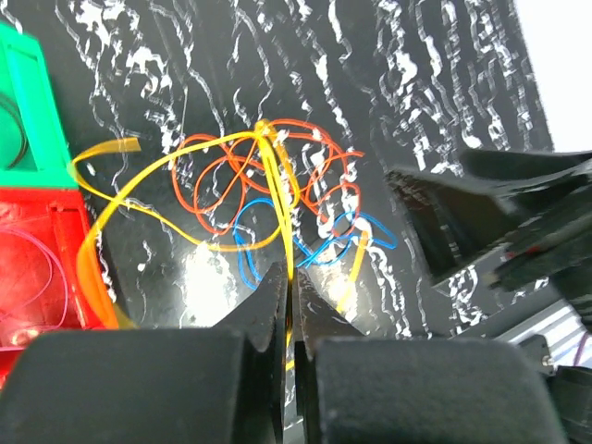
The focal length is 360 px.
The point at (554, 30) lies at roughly 22.0 in from the camera.
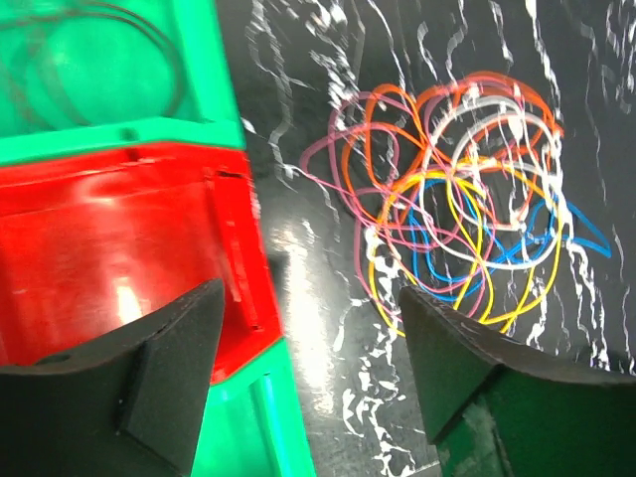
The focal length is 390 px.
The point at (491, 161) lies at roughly 12.5 in from the camera.
